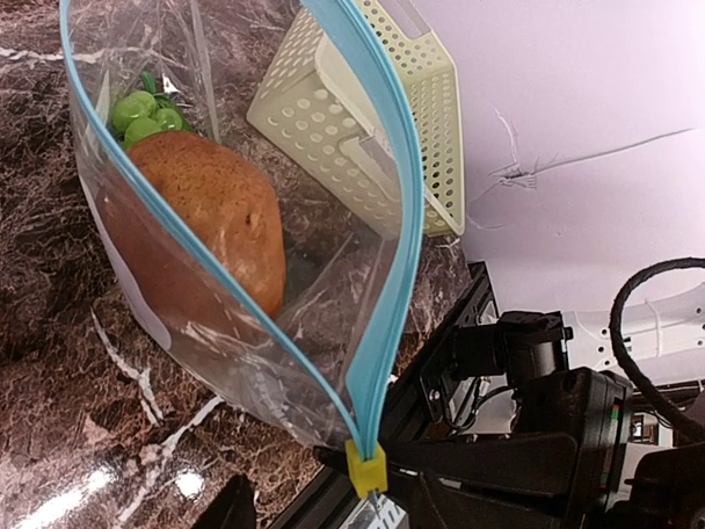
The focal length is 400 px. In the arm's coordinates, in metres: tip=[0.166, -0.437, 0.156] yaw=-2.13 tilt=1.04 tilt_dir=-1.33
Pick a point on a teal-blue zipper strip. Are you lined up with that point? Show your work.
Teal-blue zipper strip: pixel (386, 327)
Going straight down, the gripper lands at: (126, 428)
Gap right in the picture ≈ -0.001 m
Gap up in the picture ≈ 0.041 m
Picture right, in the arm's axes = (cos(yaw), sin(yaw)) = (cos(-2.13), sin(-2.13)) = (-0.531, -0.848)
Picture up, in the arm's axes = (-sin(yaw), cos(yaw)) = (0.848, -0.531)
Move = gap right × picture right + gap up × picture up = -0.001 × (-0.531, -0.848) + 0.041 × (0.848, -0.531) = (0.035, -0.021) m
Target = tip + move = (0.166, -0.437) + (0.035, -0.021) = (0.201, -0.458) m
Distance to move = √(0.035² + (-0.021)²) = 0.041 m
Lined up (within 0.02 m)? 0.041 ≥ 0.02, so no
